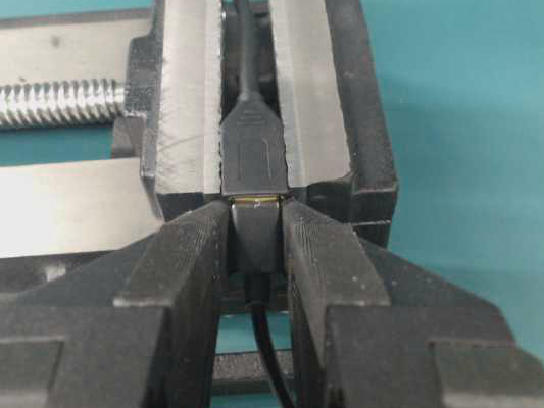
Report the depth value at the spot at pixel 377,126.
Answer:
The spot at pixel 377,126 has a depth from the camera of 179 millimeters.
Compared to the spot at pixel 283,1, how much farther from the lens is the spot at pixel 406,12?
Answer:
Compared with the spot at pixel 283,1, the spot at pixel 406,12 is farther from the lens by 105 millimeters.
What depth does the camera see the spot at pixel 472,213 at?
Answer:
From the viewpoint of this photo, the spot at pixel 472,213 is 241 millimeters away.
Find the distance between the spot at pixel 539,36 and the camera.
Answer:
Measured from the camera, the spot at pixel 539,36 is 295 millimeters away.
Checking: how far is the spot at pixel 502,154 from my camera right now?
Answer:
The z-distance from the camera to the spot at pixel 502,154 is 258 millimeters.
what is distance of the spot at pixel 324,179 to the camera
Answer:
From the look of it, the spot at pixel 324,179 is 164 millimeters from the camera.
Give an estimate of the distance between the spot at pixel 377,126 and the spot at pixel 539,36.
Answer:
As the crow flies, the spot at pixel 377,126 to the spot at pixel 539,36 is 156 millimeters.
